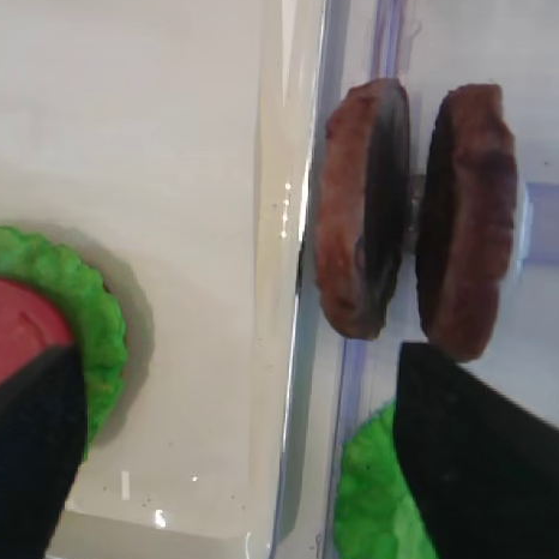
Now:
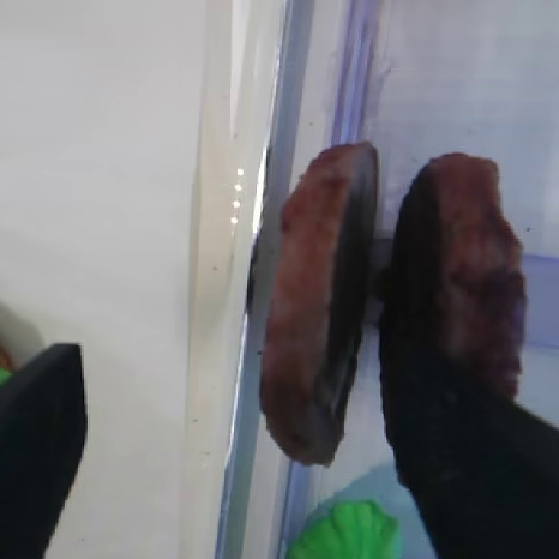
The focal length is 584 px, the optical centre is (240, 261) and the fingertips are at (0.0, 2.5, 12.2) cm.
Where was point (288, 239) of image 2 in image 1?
[331, 143]
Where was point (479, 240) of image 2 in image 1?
[480, 134]
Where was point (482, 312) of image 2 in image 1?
[482, 182]
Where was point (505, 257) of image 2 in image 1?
[500, 143]
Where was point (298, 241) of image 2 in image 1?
[339, 143]
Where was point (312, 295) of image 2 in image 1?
[350, 180]
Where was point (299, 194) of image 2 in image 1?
[339, 110]
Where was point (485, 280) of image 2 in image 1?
[483, 159]
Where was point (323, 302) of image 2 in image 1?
[359, 185]
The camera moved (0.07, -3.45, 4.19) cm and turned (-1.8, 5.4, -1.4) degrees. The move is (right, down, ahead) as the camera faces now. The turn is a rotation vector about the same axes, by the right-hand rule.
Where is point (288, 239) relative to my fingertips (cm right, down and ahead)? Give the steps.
In image 1: (331, 143)
Lens distortion: small
Corrected for the turn = (331, 143) rotated by (1.8, -5.4, 1.4) degrees = (279, 127)
Parallax in y = 127 − 239 = -112 px
Pixels from centre = 127 − 261 = -134 px
Depth = (focal length × move down − pixels from centre × move ahead) / parallax = (584 × (-3.45) − (-134) × 4.19) / (-112) = (-2014.8 − (-561.46)) / (-112) = -1453.34 / (-112) = 13.0 cm
Right of the camera = (x − centre x) × depth / focal length = (288 − 240) × 13.0 / 584 = 1.1 cm
Down from the camera = (y − centre y) × depth / focal length = (239 − 261) × 13.0 / 584 = -0.5 cm
Offset = (right, down, depth) − fingertips = (1.1, -0.5, 13.0) − (0.0, 2.5, 12.2) = (1.1, -3.0, 0.8) cm
Would the fingertips close on that exact spot? no
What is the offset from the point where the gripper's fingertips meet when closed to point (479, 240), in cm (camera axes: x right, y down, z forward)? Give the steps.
In image 1: (480, 134)
Lens distortion: small
Corrected for the turn = (480, 134) rotated by (1.8, -5.4, 1.4) degrees = (422, 124)
Parallax in y = 124 − 240 = -116 px
Pixels from centre = 124 − 261 = -137 px
Depth = (focal length × move down − pixels from centre × move ahead) / parallax = (584 × (-3.45) − (-137) × 4.19) / (-116) = (-2014.8 − (-574.03)) / (-116) = -1440.77 / (-116) = 12.4 cm
Right of the camera = (x − centre x) × depth / focal length = (479 − 240) × 12.4 / 584 = 5.1 cm
Down from the camera = (y − centre y) × depth / focal length = (240 − 261) × 12.4 / 584 = -0.4 cm
Offset = (right, down, depth) − fingertips = (5.1, -0.4, 12.4) − (0.0, 2.5, 12.2) = (5.1, -2.9, 0.2) cm
Would the fingertips close on that exact spot? no
